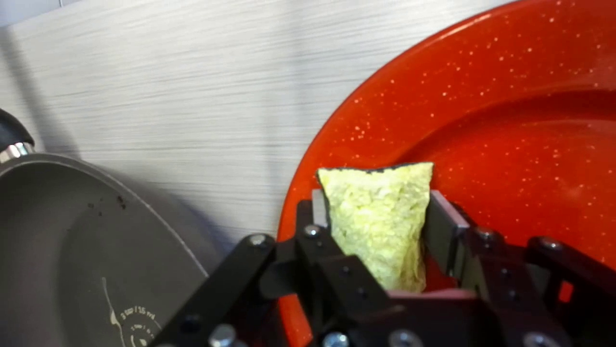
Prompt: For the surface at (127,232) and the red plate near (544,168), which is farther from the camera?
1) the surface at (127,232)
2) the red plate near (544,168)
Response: 1)

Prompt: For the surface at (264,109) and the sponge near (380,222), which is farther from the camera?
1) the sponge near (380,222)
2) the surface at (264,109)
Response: 2)

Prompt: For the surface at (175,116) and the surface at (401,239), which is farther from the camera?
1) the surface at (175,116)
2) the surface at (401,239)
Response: 1)

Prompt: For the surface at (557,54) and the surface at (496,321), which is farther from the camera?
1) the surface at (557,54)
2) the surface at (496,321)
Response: 1)

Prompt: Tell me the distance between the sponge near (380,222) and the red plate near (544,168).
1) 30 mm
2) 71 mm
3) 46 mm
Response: 2)

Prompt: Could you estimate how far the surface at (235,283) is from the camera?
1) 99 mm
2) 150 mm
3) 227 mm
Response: 1)

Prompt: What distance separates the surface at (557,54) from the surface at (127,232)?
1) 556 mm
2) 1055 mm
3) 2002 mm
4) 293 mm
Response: 4)

